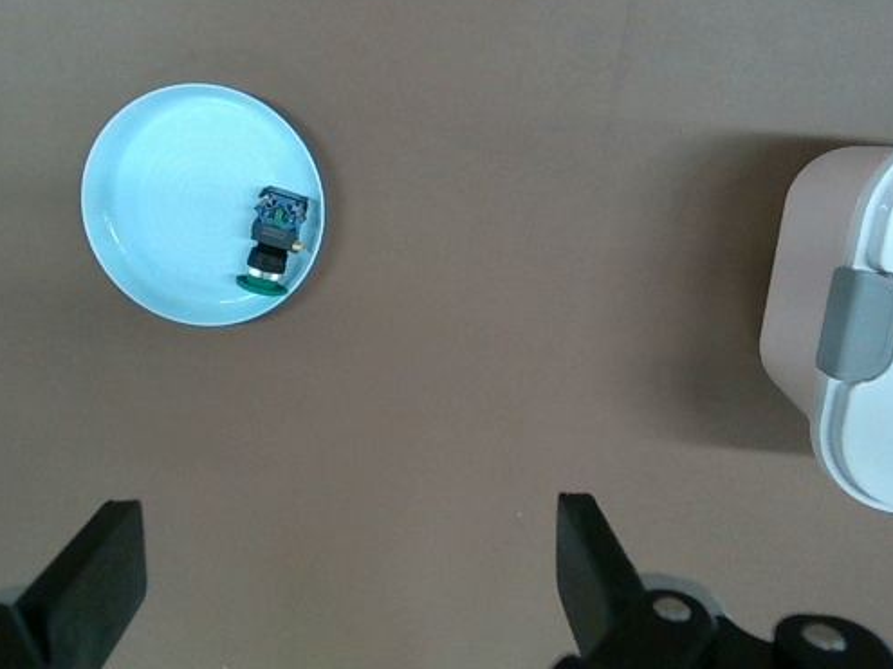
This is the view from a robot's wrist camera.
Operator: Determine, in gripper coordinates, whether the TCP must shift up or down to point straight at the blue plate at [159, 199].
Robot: Move the gripper up.
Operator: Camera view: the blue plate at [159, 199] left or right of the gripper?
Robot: Hmm, left.
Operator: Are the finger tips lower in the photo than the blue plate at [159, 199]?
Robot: Yes.
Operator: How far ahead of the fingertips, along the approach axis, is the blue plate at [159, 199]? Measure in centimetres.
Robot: Roughly 38.5 cm.
